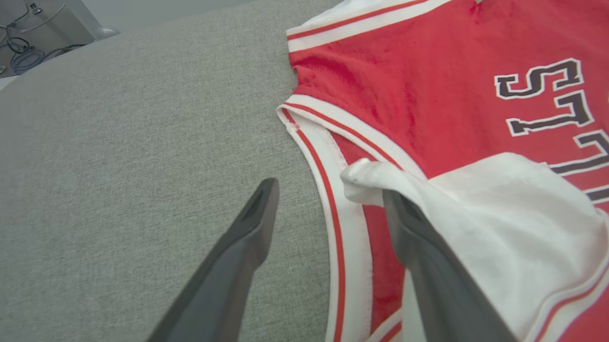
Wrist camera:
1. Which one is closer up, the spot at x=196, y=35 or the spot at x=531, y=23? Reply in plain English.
Closer: the spot at x=531, y=23
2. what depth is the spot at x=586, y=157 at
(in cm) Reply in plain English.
Roughly 14.6 cm.
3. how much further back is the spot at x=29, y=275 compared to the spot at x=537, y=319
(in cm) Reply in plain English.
The gap is 5.8 cm.
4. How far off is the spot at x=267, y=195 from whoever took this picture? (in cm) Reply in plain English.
About 9.5 cm.
